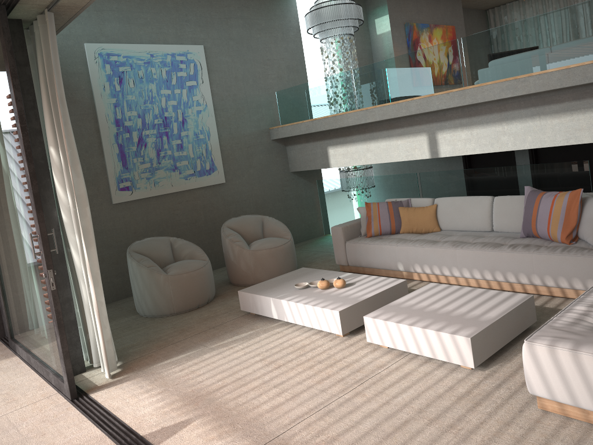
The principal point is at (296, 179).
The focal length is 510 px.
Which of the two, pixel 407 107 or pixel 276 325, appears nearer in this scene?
pixel 276 325

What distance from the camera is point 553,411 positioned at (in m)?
2.69

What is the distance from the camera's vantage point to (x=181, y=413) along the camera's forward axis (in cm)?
334

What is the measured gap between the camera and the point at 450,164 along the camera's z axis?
8153 millimetres

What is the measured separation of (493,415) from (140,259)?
4024mm

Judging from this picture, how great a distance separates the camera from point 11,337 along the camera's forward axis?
5.22 m

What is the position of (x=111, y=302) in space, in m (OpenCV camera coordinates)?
(-2.35, 1.56, 6.50)

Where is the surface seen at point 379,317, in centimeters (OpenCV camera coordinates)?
(62, 103, 382)

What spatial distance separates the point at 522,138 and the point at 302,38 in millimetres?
4693

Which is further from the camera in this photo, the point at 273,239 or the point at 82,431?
the point at 273,239

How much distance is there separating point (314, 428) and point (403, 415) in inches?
20.3

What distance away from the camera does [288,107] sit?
818cm

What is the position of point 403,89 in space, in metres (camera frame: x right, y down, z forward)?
(1.35, -1.14, 6.49)

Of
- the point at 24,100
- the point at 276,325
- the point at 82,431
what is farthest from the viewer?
the point at 276,325

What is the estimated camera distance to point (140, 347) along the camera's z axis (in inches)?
185

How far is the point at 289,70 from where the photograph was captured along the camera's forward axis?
8.65 m

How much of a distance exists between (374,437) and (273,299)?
2123mm

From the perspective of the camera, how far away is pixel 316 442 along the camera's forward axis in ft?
9.11

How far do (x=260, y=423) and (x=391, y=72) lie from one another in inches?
187

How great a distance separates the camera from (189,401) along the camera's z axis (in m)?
3.49

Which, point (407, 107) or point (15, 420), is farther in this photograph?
point (407, 107)

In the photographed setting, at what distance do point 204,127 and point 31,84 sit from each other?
3.42 m

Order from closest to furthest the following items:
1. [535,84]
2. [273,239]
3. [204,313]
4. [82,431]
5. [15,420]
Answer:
[82,431], [15,420], [535,84], [204,313], [273,239]
